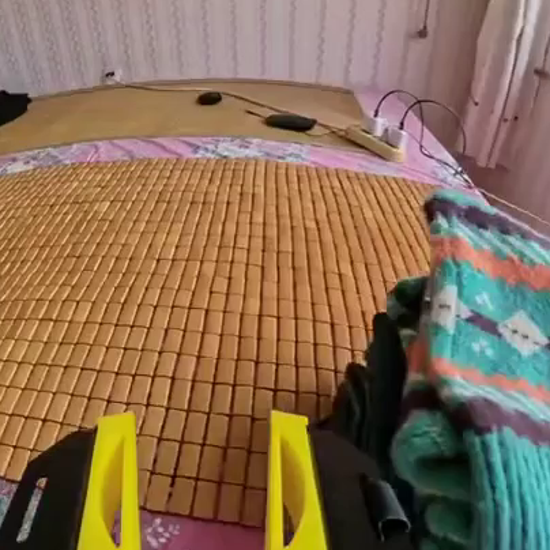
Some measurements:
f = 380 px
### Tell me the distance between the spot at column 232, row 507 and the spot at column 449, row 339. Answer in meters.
Approximately 0.252 m

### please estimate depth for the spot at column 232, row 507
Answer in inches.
Approximately 12.5 in

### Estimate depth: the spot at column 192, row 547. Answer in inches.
Approximately 11.4 in

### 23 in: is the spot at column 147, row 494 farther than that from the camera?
No

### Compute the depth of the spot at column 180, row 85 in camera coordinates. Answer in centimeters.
Approximately 170.6 cm

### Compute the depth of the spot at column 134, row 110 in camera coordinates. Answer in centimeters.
Approximately 137.0 cm

